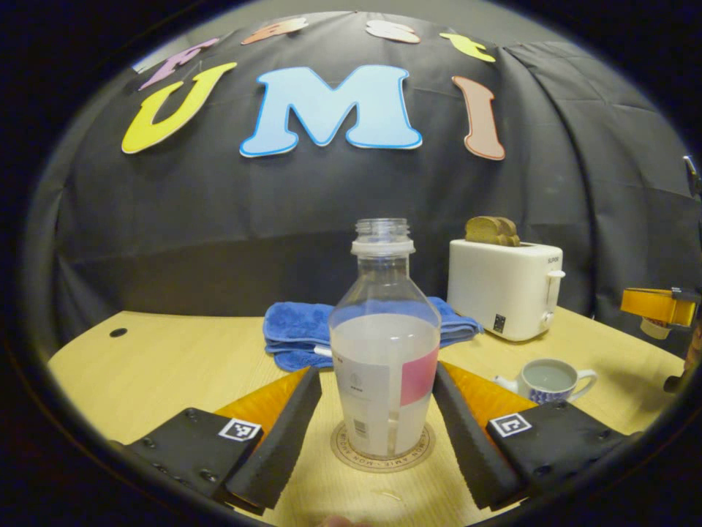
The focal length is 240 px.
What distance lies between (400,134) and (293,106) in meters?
0.22

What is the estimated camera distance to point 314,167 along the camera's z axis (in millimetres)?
383

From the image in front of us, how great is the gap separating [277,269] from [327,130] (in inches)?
12.10

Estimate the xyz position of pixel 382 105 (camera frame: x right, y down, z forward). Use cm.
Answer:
(5.4, -35.2, 35.9)

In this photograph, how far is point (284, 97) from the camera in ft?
1.16

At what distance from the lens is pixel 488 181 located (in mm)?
375

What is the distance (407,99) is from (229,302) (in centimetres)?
58.4

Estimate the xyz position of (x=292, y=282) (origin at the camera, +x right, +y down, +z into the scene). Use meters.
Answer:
(-0.108, 0.040, 0.417)

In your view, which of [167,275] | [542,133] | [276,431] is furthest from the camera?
[167,275]

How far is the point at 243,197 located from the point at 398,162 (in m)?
0.29

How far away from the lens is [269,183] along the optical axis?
1.276 ft

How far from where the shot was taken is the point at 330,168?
38.4cm

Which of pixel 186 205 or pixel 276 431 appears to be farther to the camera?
pixel 186 205

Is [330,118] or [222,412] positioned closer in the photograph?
[222,412]

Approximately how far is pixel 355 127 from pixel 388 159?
9.7 centimetres

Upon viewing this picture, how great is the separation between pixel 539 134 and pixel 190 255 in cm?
78.7

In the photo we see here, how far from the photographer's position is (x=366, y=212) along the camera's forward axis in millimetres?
391

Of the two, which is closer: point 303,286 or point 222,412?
point 222,412

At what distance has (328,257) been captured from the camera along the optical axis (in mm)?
408

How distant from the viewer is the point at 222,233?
0.40 m

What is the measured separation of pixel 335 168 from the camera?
1.258ft

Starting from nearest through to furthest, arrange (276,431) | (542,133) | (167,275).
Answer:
(276,431)
(542,133)
(167,275)

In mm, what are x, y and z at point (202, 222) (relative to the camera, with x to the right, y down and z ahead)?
(-303, -95, 399)
